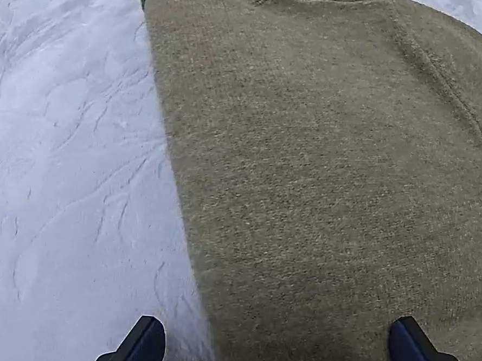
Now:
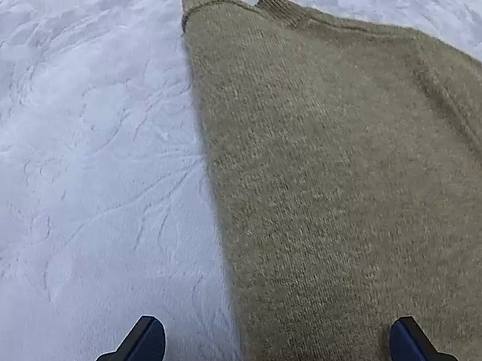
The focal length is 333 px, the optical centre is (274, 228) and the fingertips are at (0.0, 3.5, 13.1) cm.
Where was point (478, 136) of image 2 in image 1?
[464, 102]
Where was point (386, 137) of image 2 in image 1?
[360, 102]
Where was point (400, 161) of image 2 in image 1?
[378, 127]
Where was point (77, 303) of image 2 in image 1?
[44, 300]
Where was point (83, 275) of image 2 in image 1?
[49, 272]
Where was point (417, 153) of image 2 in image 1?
[396, 120]
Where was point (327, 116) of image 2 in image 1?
[293, 78]
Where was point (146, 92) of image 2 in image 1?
[106, 84]
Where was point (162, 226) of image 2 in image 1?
[122, 215]
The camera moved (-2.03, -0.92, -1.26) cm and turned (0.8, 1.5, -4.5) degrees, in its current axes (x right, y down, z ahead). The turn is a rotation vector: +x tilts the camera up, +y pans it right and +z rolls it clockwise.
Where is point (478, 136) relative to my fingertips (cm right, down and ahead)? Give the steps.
Match in image 1: (464, 102)
Lens distortion: too large to triangulate
Depth ≈ 16.4 cm
Right of the camera ≈ 11.9 cm
Down from the camera ≈ -5.4 cm
From the fingertips = (right, down, depth) - fingertips = (11.9, -5.4, 16.4) - (0.0, 3.5, 13.1) = (11.9, -8.9, 3.3) cm
Between the fingers? no
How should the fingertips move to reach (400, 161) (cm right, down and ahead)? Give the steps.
Match in image 1: (378, 127)
Lens distortion: too large to triangulate
Depth ≈ 14.0 cm
Right of the camera ≈ 5.6 cm
Down from the camera ≈ -3.0 cm
From the fingertips = (right, down, depth) - fingertips = (5.6, -3.0, 14.0) - (0.0, 3.5, 13.1) = (5.6, -6.5, 0.9) cm
Between the fingers? no
